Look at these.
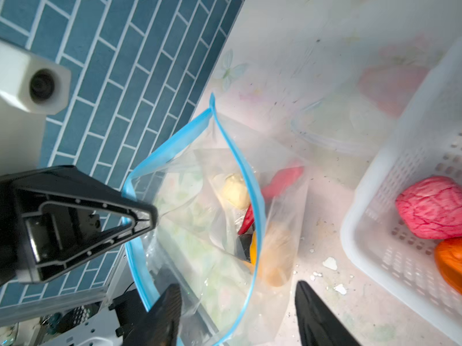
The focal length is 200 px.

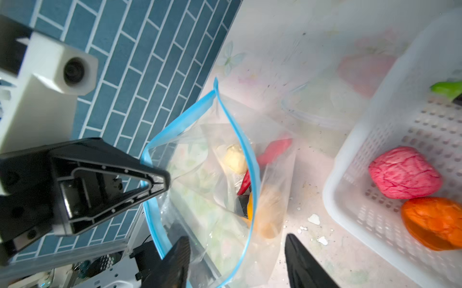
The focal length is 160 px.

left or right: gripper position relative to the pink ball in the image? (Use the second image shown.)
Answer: Left.
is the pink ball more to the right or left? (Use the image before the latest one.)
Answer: Right.
